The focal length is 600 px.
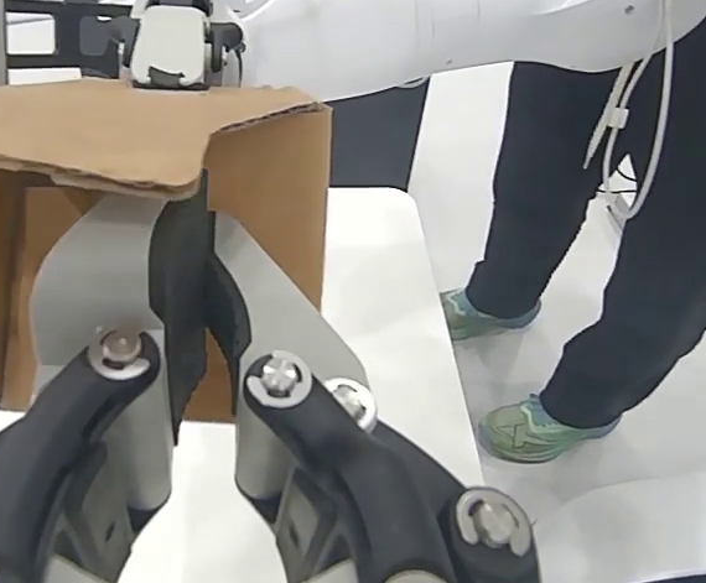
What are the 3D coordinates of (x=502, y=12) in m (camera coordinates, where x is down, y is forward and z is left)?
(-0.177, 0.390, -0.096)

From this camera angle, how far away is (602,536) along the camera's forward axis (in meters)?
0.859

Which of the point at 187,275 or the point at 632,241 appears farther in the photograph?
the point at 632,241

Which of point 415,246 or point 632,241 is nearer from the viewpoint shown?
point 415,246

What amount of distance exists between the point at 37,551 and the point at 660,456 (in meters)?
1.442

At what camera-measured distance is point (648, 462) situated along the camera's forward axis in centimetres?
131.9

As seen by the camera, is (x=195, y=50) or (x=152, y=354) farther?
(x=195, y=50)

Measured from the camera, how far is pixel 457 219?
5.679 ft

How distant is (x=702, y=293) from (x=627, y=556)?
361 mm

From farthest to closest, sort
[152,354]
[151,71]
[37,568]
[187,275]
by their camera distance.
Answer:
[151,71] → [187,275] → [152,354] → [37,568]

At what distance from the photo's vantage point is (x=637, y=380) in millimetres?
1109

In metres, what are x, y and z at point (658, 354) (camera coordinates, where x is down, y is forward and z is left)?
(0.093, 1.047, -0.460)

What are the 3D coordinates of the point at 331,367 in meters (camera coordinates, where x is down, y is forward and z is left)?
(0.012, 0.095, 0.003)

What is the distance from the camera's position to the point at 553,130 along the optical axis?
927 mm

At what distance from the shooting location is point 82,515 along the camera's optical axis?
76 millimetres

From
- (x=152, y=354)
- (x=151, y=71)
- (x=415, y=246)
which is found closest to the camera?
(x=152, y=354)

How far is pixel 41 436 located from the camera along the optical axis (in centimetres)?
7.1

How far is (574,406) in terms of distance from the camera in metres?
1.220

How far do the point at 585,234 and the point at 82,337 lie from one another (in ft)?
5.827

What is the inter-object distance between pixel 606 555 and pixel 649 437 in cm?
58.3

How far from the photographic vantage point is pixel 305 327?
0.102m

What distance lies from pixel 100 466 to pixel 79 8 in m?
0.259

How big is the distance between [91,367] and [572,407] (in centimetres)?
124.1
